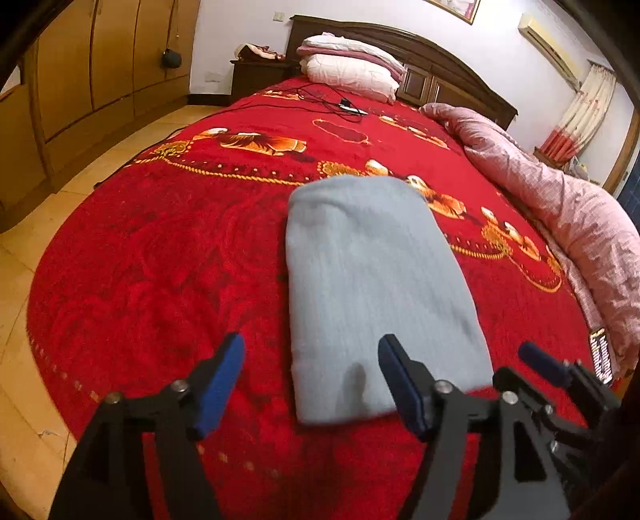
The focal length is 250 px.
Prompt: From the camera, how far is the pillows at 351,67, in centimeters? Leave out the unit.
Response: 99

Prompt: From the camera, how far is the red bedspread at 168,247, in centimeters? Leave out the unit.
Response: 19

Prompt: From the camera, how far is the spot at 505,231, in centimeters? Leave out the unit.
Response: 39

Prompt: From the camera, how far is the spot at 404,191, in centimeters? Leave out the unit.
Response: 23

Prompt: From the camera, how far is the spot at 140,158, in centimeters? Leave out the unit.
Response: 30

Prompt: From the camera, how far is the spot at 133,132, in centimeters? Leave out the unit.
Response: 127

